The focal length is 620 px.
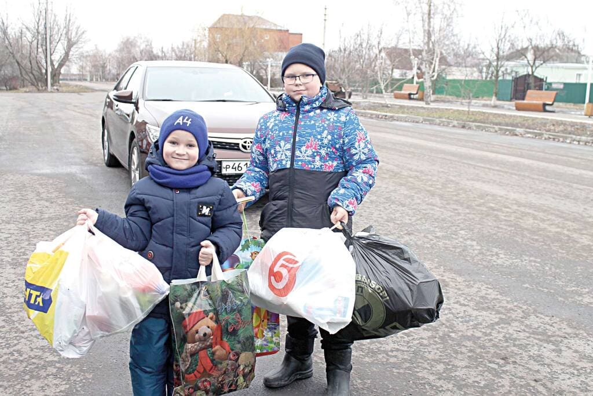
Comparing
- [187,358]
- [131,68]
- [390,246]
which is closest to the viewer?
[187,358]

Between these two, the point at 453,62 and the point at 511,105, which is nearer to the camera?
the point at 511,105

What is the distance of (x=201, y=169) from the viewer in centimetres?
252

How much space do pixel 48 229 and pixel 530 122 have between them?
61.1 feet

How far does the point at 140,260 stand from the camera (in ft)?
7.80

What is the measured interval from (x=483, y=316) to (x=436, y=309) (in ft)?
5.02

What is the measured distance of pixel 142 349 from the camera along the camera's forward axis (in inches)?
98.4

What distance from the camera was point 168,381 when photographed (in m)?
2.60

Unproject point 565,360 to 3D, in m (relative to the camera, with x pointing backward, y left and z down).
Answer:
(-3.44, -1.50, 0.91)

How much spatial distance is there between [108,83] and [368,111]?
174 feet

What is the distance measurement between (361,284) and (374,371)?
2.84ft

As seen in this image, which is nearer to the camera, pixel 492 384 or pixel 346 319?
pixel 346 319

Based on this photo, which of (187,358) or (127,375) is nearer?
(187,358)

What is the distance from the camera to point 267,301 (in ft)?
8.66

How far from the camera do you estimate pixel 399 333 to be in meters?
3.81

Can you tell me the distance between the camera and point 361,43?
1553 inches

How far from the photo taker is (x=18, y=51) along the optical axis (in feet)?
173

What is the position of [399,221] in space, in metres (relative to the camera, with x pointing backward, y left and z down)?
(-6.59, -1.10, 0.25)

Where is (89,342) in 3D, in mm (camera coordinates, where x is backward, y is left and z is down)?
(-2365, 793, 555)

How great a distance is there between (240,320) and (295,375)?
798mm

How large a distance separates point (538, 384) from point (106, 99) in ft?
26.8

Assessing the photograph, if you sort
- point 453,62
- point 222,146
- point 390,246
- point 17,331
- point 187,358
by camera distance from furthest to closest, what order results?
point 453,62 > point 222,146 > point 17,331 > point 390,246 > point 187,358

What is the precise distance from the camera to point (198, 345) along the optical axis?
2348 mm
